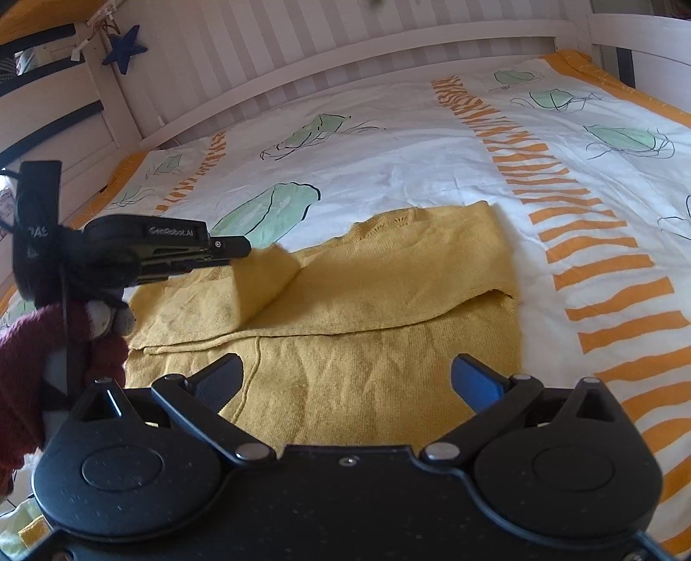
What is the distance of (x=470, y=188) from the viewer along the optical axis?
0.353 m

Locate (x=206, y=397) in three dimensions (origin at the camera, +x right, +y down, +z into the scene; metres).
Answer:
(-0.048, 0.039, 0.096)

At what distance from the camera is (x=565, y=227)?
0.238m

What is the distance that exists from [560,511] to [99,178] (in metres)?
1.499

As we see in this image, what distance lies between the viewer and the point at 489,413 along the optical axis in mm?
69

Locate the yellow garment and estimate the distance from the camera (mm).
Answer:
(367,301), 257 mm

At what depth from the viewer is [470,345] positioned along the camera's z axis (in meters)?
0.196

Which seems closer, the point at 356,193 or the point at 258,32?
the point at 356,193

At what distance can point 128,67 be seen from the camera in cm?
95.9

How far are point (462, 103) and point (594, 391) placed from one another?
798 millimetres

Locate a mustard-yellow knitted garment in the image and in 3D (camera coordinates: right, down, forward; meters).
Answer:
(367, 280), at (0.016, -0.002, 0.276)

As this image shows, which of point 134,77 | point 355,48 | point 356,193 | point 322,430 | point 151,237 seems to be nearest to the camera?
point 151,237

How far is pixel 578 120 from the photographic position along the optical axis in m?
0.434

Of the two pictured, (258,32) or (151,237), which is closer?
(151,237)

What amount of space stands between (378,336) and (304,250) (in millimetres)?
170

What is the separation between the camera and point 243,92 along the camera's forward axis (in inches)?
40.74

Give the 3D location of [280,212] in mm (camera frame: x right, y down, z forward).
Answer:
(-108, -111, 491)

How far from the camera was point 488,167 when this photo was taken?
382mm

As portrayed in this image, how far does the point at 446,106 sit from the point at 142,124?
133.8 cm
